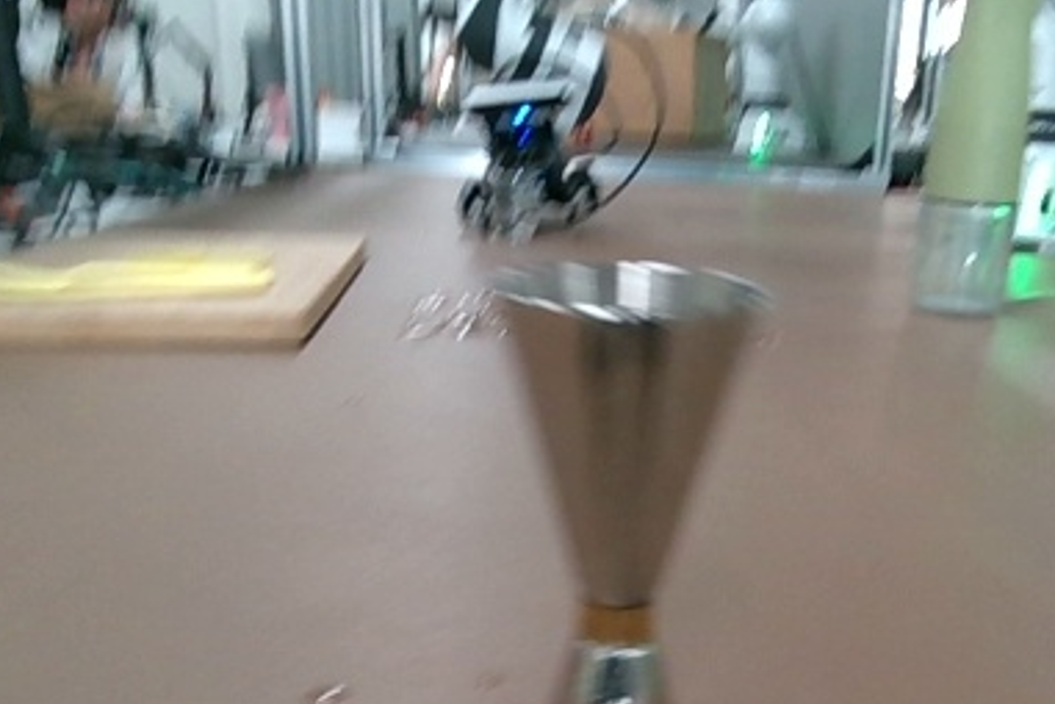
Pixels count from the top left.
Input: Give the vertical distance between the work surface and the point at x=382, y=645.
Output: 0.0 centimetres.
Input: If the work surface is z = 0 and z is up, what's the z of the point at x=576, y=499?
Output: 7.7 centimetres.
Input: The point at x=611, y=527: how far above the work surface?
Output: 7.3 centimetres.
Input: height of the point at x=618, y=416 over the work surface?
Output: 9.5 centimetres.
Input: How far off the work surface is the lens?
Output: 14.7 centimetres.
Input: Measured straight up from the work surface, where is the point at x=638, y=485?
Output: 8.2 centimetres.
